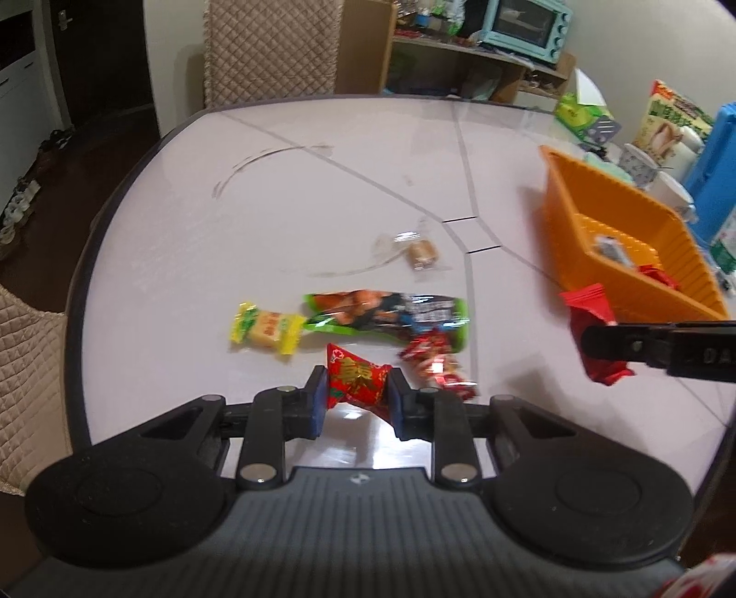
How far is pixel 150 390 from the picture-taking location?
19.2 cm

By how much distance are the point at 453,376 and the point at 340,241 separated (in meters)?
0.153

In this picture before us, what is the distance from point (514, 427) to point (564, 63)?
1.649m

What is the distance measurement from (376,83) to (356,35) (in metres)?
0.252

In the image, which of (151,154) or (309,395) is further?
(151,154)

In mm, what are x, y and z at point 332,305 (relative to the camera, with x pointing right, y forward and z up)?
(-18, 231, -10)

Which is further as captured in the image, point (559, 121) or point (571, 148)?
point (559, 121)

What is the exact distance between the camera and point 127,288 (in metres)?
0.239

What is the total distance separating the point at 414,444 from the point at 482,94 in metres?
1.410

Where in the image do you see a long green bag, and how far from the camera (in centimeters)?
[391,317], 22.4 centimeters

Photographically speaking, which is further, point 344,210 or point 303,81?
point 303,81

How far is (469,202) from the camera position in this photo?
0.361m

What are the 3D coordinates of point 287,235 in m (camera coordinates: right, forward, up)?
(-0.063, 0.293, 0.048)

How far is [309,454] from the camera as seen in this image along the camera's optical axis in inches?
7.28

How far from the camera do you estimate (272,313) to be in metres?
0.226

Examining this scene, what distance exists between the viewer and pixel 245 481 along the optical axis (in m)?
0.057

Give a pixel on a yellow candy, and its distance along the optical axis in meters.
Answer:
(267, 327), 0.219 meters

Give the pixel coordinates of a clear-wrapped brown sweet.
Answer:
(421, 253)

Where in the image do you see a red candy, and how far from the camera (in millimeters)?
(356,384), 143 millimeters

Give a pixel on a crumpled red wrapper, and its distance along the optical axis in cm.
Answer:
[434, 363], 21.1 cm

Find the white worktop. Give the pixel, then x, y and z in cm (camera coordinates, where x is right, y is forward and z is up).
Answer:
[322, 193], at (-3.8, 33.7, 9.9)

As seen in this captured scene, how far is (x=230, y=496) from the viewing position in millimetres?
53

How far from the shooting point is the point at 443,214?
339 millimetres
